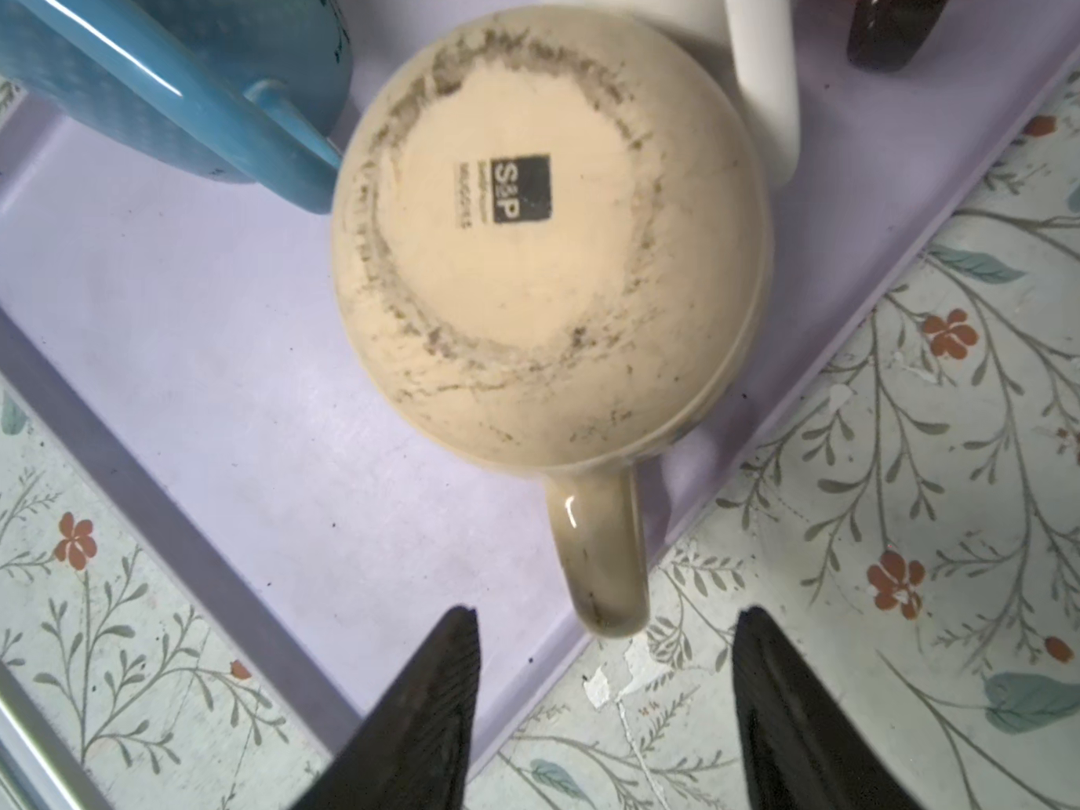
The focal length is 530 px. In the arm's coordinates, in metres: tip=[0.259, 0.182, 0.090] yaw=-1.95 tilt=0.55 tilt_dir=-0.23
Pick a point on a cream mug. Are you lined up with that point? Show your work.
Cream mug: pixel (553, 214)
Spot straight below the gripper: (610, 593)
Gap right in the picture ≈ -0.007 m
Gap up in the picture ≈ 0.068 m
Picture right, in the arm's axes = (cos(yaw), sin(yaw)) = (cos(-1.95), sin(-1.95)) = (-0.370, -0.929)
Picture up, in the arm's axes = (-sin(yaw), cos(yaw)) = (0.929, -0.370)
Move = gap right * picture right + gap up * picture up = -0.007 * (-0.370, -0.929) + 0.068 * (0.929, -0.370) = (0.066, -0.019) m
Target = tip + move = (0.259, 0.182) + (0.066, -0.019) = (0.325, 0.163) m
Length of the move = sqrt(0.066^2 + (-0.019)^2) = 0.069 m
Lined up (within 0.02 m)? 0.069 >= 0.02, so no
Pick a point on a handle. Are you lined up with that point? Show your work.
Handle: pixel (590, 501)
Spot straight below the gripper: (610, 593)
Gap right in the picture ≈ -0.004 m
Gap up in the picture ≈ 0.019 m
Picture right, in the arm's axes = (cos(yaw), sin(yaw)) = (cos(-1.95), sin(-1.95)) = (-0.370, -0.929)
Picture up, in the arm's axes = (-sin(yaw), cos(yaw)) = (0.929, -0.370)
Move = gap right * picture right + gap up * picture up = -0.004 * (-0.370, -0.929) + 0.019 * (0.929, -0.370) = (0.019, -0.003) m
Target = tip + move = (0.259, 0.182) + (0.019, -0.003) = (0.278, 0.179) m
Length of the move = sqrt(0.019^2 + (-0.003)^2) = 0.019 m
Lined up (within 0.02 m)? 0.019 < 0.02, so yes
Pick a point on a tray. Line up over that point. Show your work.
Tray: pixel (135, 285)
Spot straight below the gripper: (610, 593)
Gap right in the picture ≈ -0.181 m
Gap up in the picture ≈ 0.075 m
Picture right, in the arm's axes = (cos(yaw), sin(yaw)) = (cos(-1.95), sin(-1.95)) = (-0.370, -0.929)
Picture up, in the arm's axes = (-sin(yaw), cos(yaw)) = (0.929, -0.370)
Move = gap right * picture right + gap up * picture up = -0.181 * (-0.370, -0.929) + 0.075 * (0.929, -0.370) = (0.137, 0.140) m
Target = tip + move = (0.259, 0.182) + (0.137, 0.140) = (0.396, 0.322) m
Length of the move = sqrt(0.137^2 + 0.140^2) = 0.196 m
Lined up to begin with (within 0.02 m)? 0.196 >= 0.02, so no
